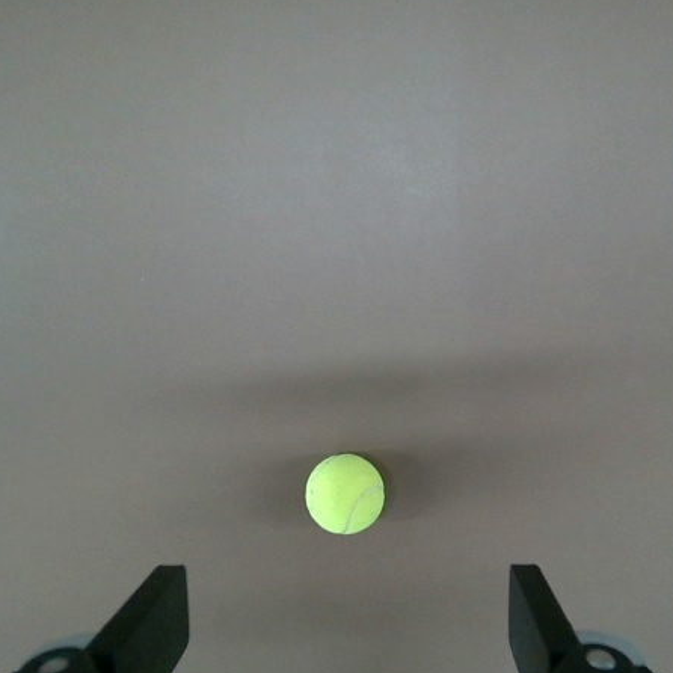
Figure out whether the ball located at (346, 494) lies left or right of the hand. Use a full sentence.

Relative to the end effector, the ball located at (346, 494) falls on the left.

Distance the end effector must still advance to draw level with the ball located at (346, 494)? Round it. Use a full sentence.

Looking down the gripper's axis, the fingertips are behind the ball located at (346, 494) by 12 in.

